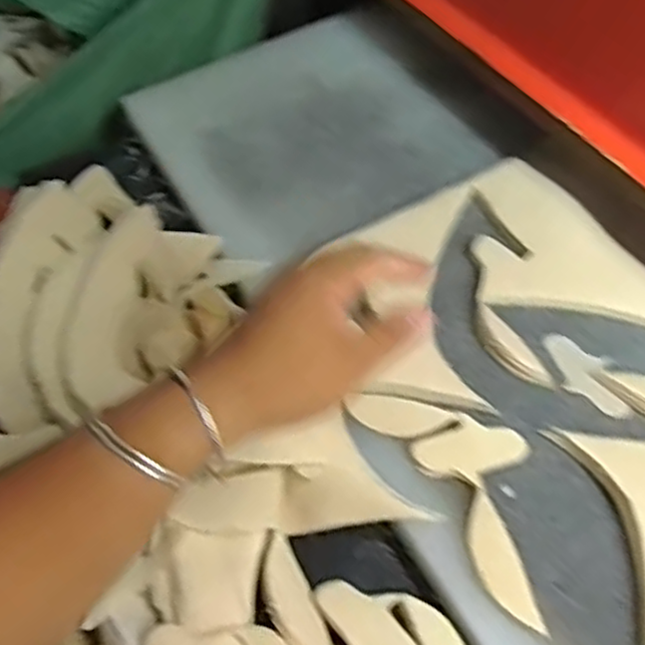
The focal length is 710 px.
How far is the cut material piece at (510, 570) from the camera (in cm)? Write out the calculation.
Edges: (481, 485), (538, 633)
True span ≈ 9.7 cm
Apparent span = √((538 − 481)² + (633 − 485)²) = 159 px
Depth = focal length × true span ÷ apparent span = 710 × 9.7 ÷ 159 = 43.3 cm
